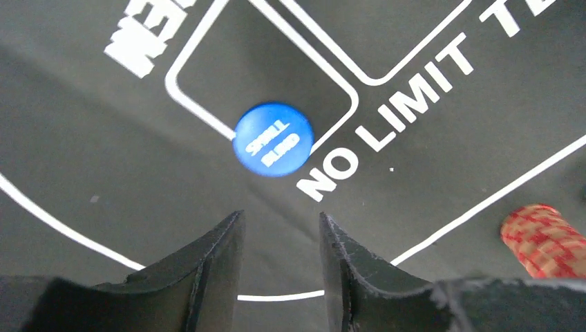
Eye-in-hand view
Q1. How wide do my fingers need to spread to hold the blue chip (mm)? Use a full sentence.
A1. To grasp the blue chip, the gripper must open about 48mm.

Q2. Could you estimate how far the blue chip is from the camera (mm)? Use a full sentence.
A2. The z-distance from the camera to the blue chip is 183mm.

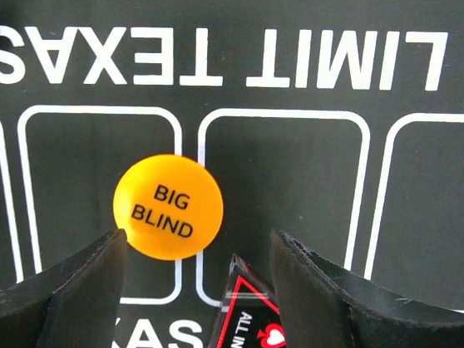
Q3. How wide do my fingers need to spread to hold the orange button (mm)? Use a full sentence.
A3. To grasp the orange button, the gripper must open about 48mm.

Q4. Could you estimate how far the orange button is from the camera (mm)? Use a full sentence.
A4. The z-distance from the camera to the orange button is 158mm.

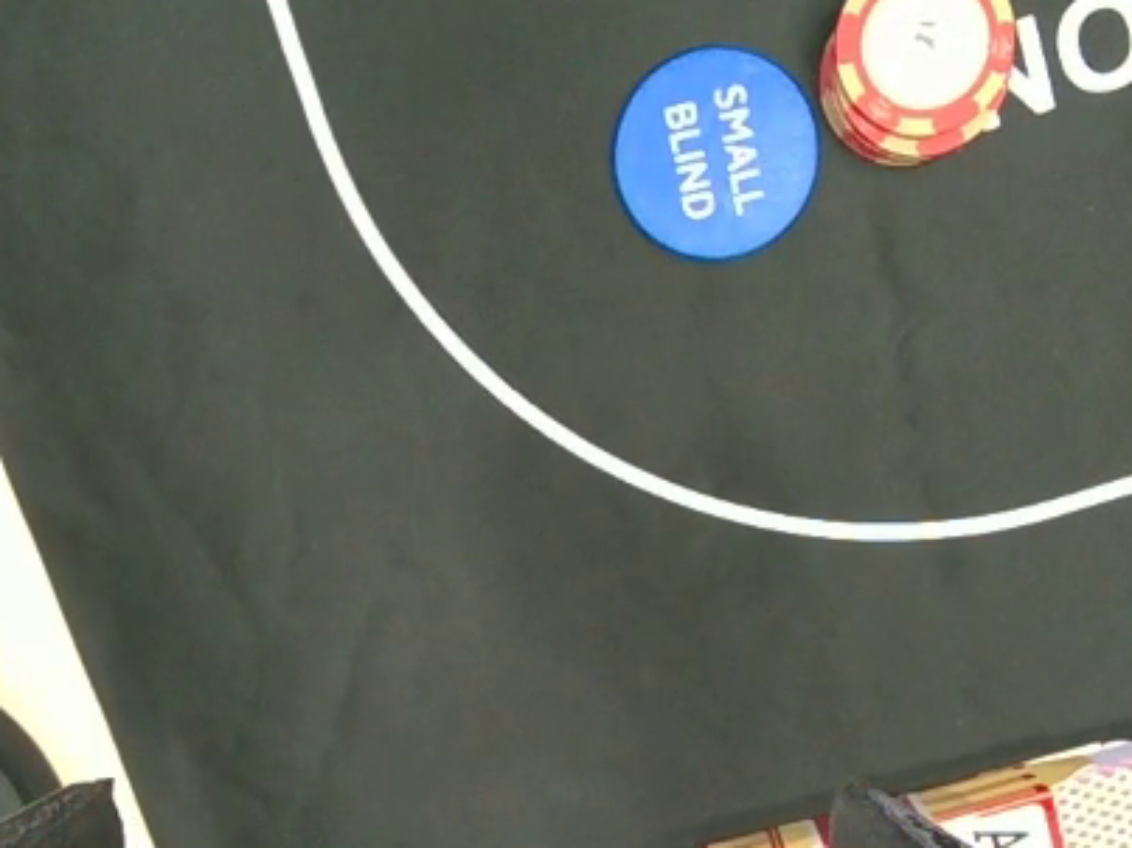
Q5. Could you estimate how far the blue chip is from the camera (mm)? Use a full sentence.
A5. The z-distance from the camera to the blue chip is 288mm.

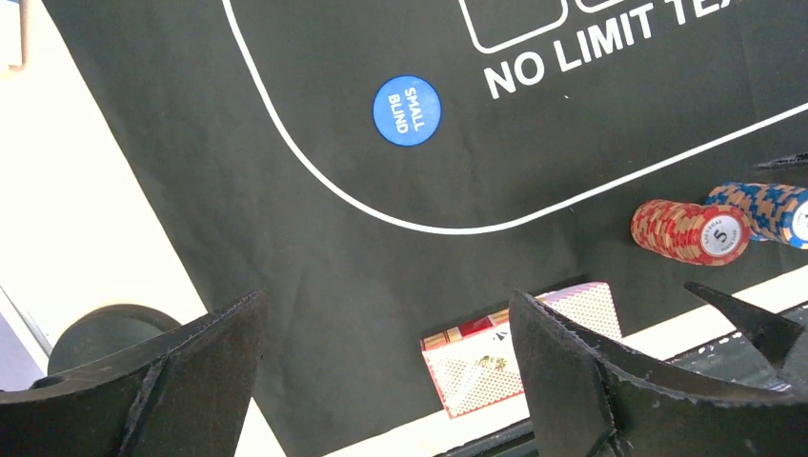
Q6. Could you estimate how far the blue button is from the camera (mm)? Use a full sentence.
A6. The z-distance from the camera to the blue button is 292mm.

